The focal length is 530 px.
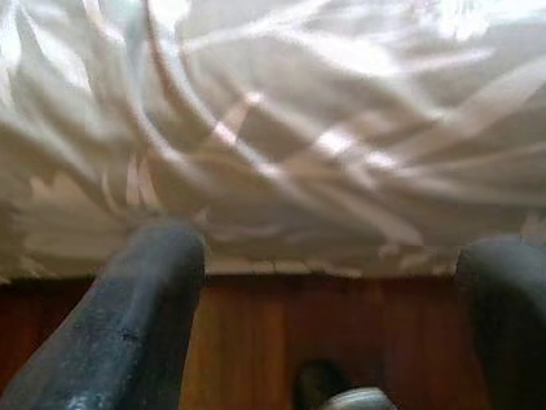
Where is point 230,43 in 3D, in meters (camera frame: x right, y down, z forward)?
(-0.022, -0.083, 0.270)

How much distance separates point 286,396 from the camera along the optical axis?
0.658m

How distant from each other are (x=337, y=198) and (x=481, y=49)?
108mm

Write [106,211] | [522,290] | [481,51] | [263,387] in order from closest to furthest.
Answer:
1. [522,290]
2. [481,51]
3. [106,211]
4. [263,387]

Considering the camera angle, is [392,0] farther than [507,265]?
Yes

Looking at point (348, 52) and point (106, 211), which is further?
point (106, 211)

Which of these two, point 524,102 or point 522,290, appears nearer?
point 522,290

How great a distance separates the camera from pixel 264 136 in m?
0.273

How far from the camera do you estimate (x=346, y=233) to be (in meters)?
0.326

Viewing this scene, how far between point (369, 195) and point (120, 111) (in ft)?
0.460

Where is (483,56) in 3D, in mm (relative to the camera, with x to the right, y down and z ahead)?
(107, -76, 264)

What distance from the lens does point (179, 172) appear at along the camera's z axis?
0.284 m

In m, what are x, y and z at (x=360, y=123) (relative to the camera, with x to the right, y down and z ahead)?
(0.045, -0.042, 0.271)

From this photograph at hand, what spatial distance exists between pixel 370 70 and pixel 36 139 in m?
0.180

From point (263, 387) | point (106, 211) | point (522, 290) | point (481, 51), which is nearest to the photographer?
point (522, 290)

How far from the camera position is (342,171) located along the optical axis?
0.280 meters

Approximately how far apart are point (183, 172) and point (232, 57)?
6.6cm

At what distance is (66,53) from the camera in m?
0.278

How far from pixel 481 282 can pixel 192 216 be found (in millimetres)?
232

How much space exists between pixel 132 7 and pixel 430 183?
0.604ft

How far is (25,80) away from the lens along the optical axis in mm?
279

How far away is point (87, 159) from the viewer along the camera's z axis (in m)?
0.285

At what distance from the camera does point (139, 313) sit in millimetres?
67
